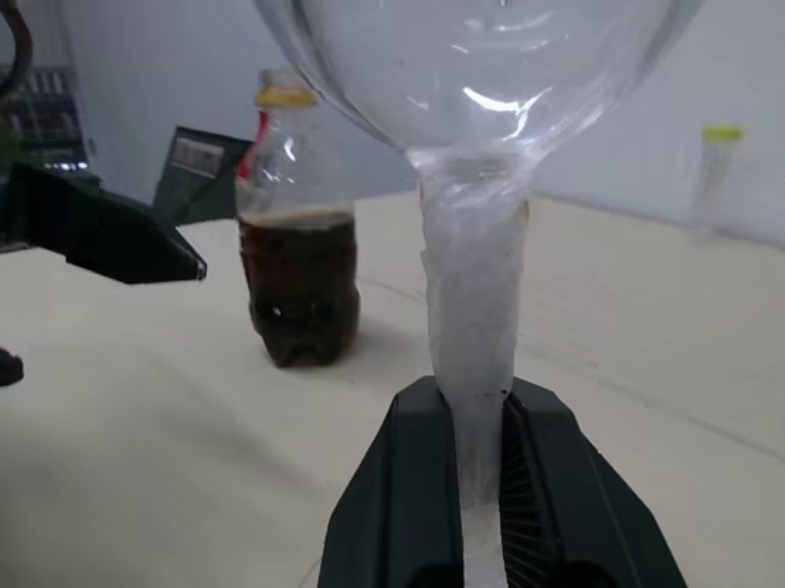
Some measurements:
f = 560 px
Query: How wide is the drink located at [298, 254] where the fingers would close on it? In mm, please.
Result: roughly 57 mm
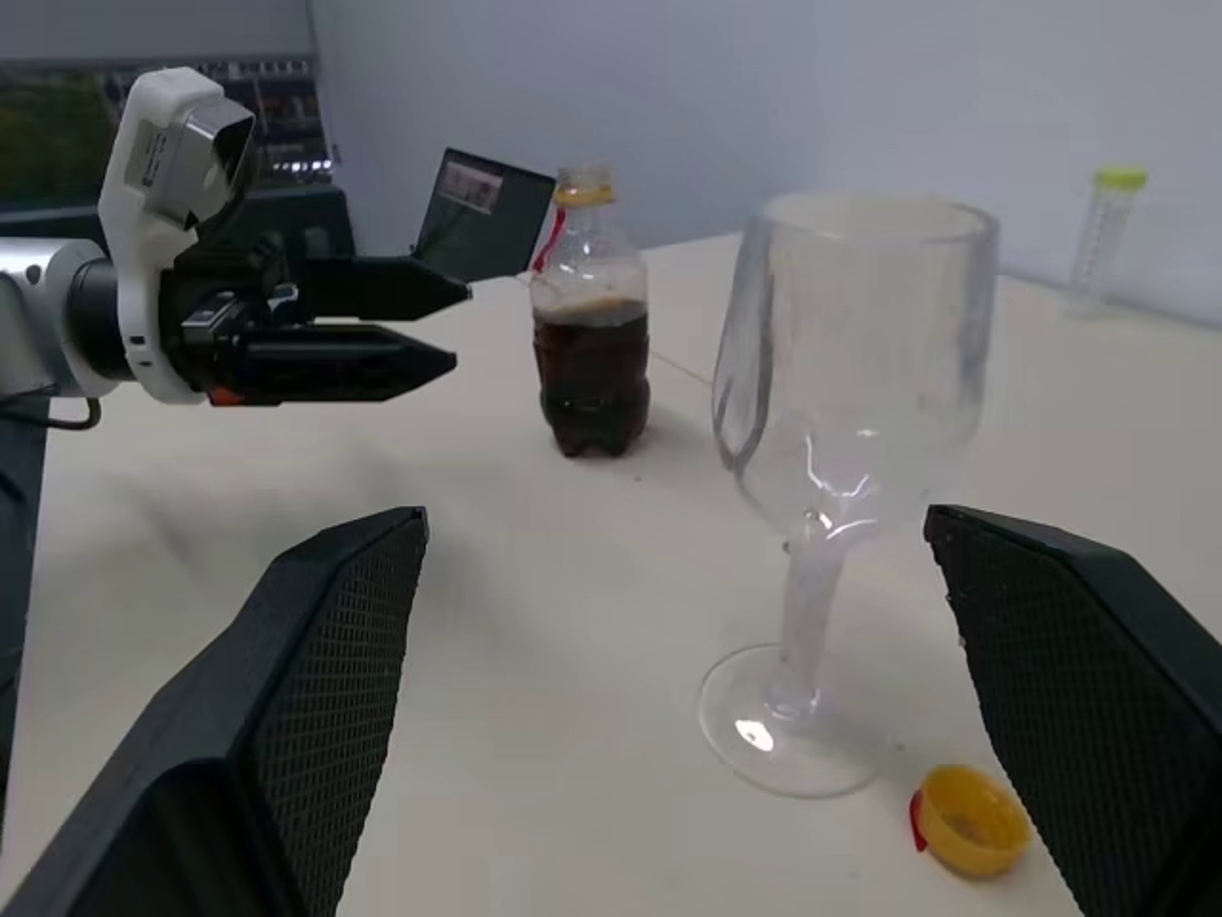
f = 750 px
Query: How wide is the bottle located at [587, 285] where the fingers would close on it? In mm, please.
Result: roughly 58 mm
